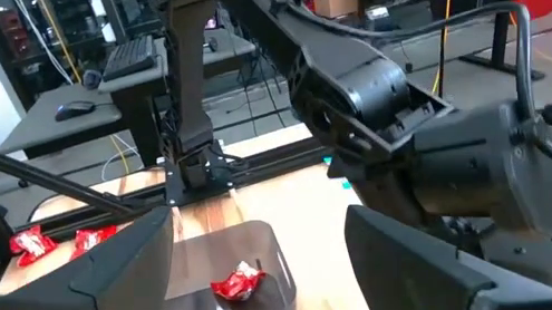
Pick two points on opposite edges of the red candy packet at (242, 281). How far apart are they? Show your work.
Real size ≈ 5.4 cm
Opposite edges: (222, 296), (260, 270)
Apparent size = √((260 − 222)² + (296 − 270)²) = 46 px
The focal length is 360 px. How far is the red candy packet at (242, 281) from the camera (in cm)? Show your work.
Distance from the camera = focal length × real size / apparent size = 360 × 5.4 / 46 = 42.3 cm
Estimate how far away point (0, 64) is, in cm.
319.4
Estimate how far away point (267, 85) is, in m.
3.579
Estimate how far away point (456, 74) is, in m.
2.959
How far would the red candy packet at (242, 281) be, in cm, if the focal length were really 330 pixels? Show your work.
Distance from the camera = focal length × real size / apparent size = 330 × 5.4 / 46 = 38.7 cm
